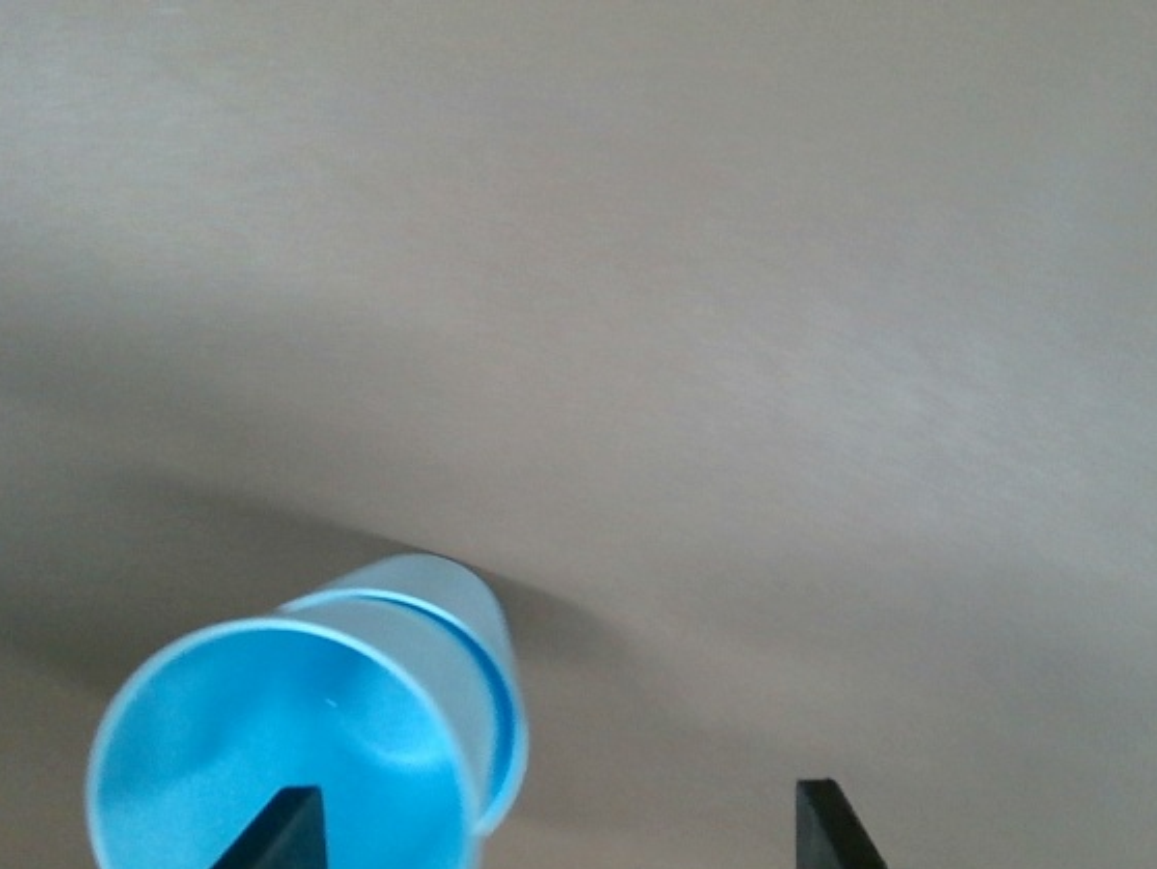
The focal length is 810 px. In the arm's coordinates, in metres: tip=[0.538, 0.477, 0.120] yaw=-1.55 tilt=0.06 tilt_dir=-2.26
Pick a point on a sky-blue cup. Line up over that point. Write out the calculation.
Sky-blue cup: pixel (374, 693)
Going straight down, the gripper lands at: (568, 623)
Offset right in the picture ≈ -0.063 m
Offset up in the picture ≈ -0.018 m
Picture right, in the arm's axes = (cos(yaw), sin(yaw)) = (cos(-1.55), sin(-1.55)) = (0.021, -1.000)
Picture up, in the arm's axes = (-sin(yaw), cos(yaw)) = (1.000, 0.021)
Move = offset right × picture right + offset up × picture up = -0.063 × (0.021, -1.000) + (-0.018) × (1.000, 0.021) = (-0.019, 0.063) m
Target = tip + move = (0.538, 0.477) + (-0.019, 0.063) = (0.519, 0.540) m
Distance to move = √((-0.019)² + 0.063²) = 0.066 m
Already lined up (within 0.02 m)? 0.066 ≥ 0.02, so no
